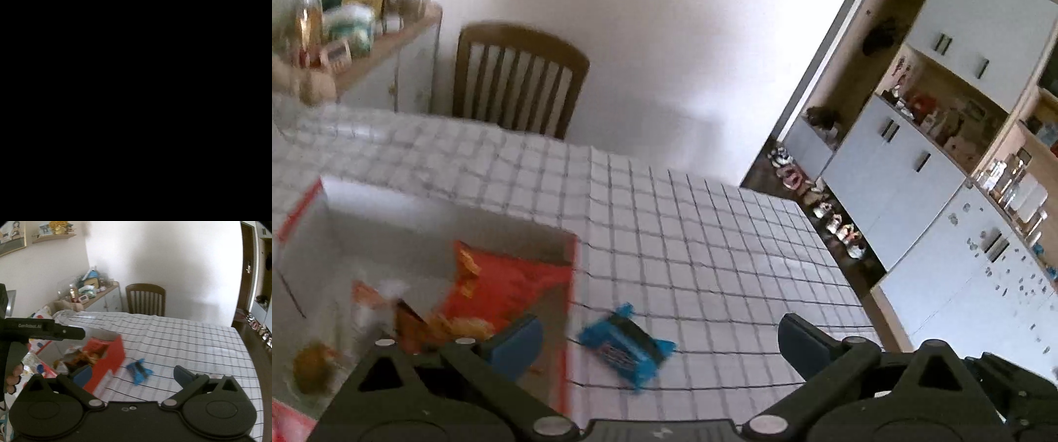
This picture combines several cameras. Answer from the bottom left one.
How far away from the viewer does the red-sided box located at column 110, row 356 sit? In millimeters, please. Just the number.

366

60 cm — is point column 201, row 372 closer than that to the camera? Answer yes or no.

yes

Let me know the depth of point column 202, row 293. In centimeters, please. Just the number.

104.7

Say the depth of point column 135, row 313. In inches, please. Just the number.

56.0

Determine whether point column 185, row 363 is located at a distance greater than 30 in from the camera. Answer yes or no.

no

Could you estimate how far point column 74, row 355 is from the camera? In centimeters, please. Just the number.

42.3

